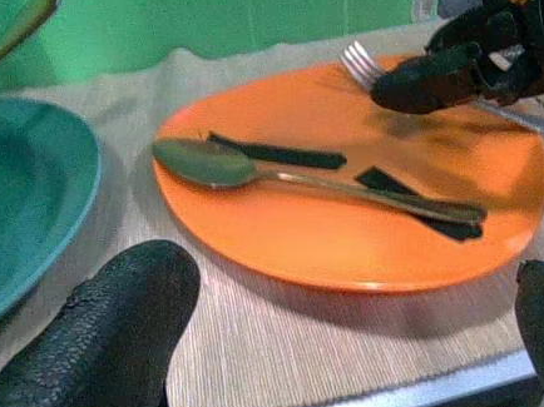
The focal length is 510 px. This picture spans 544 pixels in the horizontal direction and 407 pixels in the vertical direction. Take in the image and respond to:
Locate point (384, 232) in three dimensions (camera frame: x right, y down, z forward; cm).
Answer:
(5.5, 1.4, 24.8)

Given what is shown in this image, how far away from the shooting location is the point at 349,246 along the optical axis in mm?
243

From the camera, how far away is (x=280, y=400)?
0.194 meters

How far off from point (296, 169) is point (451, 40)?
0.360 feet

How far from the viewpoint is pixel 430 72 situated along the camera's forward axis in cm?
27.5

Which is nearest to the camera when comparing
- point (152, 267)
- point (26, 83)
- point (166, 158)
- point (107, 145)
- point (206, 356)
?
point (152, 267)

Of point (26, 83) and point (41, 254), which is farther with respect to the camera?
point (26, 83)

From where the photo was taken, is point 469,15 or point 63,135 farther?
point 63,135

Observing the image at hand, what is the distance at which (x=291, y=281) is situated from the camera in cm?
22.1

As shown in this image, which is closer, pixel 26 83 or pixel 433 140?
pixel 433 140

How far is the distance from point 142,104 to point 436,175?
0.716ft

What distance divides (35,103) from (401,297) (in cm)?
24.6

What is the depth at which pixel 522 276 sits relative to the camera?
9.4 cm

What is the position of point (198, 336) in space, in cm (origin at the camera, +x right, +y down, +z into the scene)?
(-3.1, 5.7, 22.1)

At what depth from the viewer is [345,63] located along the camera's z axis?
358mm

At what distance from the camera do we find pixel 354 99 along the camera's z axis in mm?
346

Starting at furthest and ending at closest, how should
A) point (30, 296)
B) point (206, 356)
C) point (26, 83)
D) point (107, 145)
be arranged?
point (26, 83)
point (107, 145)
point (30, 296)
point (206, 356)

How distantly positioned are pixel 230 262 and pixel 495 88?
0.502 feet

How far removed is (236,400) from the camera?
197 millimetres

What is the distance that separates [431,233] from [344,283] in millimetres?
61

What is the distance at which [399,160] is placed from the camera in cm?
29.2

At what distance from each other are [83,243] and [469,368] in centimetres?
19.8

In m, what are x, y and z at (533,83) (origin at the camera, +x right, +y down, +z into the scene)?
(0.122, -0.056, 0.234)
